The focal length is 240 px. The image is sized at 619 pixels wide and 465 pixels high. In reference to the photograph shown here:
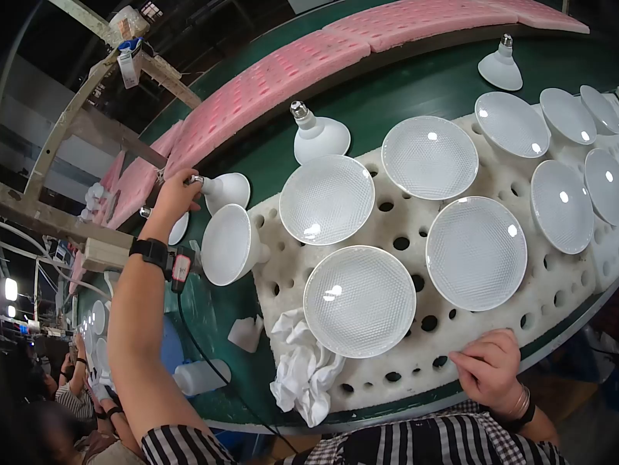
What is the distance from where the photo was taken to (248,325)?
1.315 feet

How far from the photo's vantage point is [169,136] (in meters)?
0.651

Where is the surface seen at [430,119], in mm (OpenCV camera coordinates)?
(149, -140, 243)

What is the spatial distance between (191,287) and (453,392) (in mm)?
564

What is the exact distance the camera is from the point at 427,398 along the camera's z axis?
0.858 feet

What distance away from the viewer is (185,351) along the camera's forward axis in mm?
459

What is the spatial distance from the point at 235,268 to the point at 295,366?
0.147 m

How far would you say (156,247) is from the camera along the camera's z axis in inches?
10.96

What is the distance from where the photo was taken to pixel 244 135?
0.549 metres

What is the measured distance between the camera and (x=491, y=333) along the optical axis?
0.708 ft

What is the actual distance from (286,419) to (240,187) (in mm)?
476

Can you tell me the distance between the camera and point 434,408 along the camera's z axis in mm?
255

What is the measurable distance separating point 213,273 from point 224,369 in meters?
0.236

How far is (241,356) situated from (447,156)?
18.50 inches

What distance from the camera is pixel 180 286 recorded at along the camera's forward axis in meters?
0.306

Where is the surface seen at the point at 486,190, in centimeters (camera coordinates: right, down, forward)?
(25.6, -6.1, 27.1)

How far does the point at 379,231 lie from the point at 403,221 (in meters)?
0.037

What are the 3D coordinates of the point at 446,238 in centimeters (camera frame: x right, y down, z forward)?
(13.5, 0.6, 20.7)
